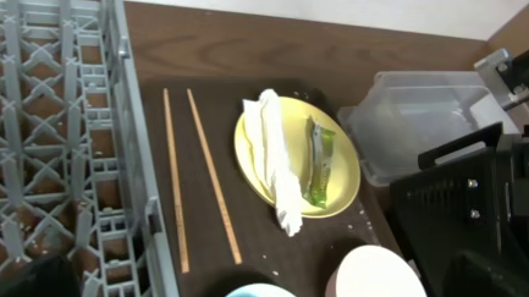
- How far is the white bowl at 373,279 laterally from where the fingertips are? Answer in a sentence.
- That's 13.8 cm to the right.
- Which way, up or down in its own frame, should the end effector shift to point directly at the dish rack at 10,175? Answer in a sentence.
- It's down in the gripper's frame.
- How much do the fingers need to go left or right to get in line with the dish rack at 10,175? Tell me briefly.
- Best guess: 22.0 cm to the left.
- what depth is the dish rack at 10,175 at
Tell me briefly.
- Around 35.3 cm.
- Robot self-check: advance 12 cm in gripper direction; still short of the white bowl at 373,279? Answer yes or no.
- yes
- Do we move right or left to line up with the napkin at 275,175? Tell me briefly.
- Right.
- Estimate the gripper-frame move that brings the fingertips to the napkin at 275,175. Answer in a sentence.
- You'd move 2.3 cm to the right, 18.3 cm down and 33.4 cm forward.
